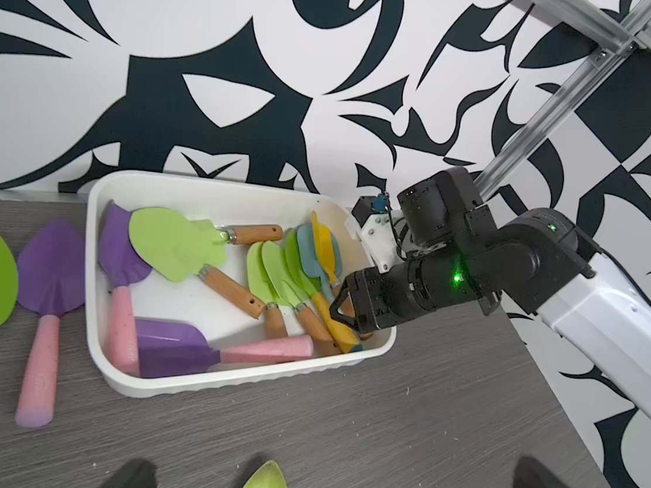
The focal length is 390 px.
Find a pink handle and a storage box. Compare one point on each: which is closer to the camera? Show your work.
Pink handle: at (38, 385), depth ≈ 33.6 cm
Storage box: at (226, 203), depth ≈ 53.7 cm
Compare the depths: 33.6 < 53.7
Closer to the camera: pink handle
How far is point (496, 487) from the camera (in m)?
0.536
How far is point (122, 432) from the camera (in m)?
0.372
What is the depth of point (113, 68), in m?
0.424
